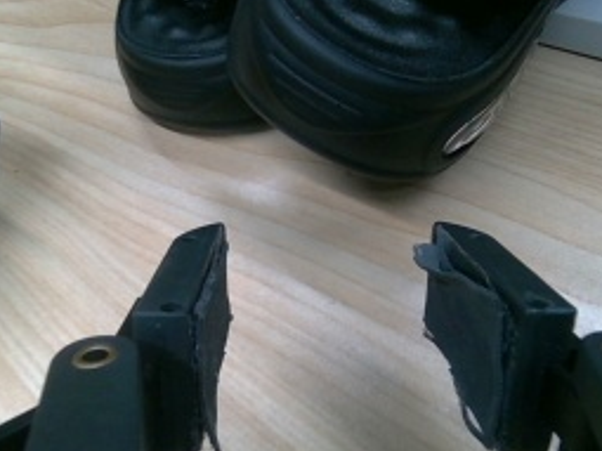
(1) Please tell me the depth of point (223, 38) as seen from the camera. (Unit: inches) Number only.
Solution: 6.1
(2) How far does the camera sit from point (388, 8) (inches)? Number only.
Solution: 4.5
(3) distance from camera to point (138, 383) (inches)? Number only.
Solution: 2.4
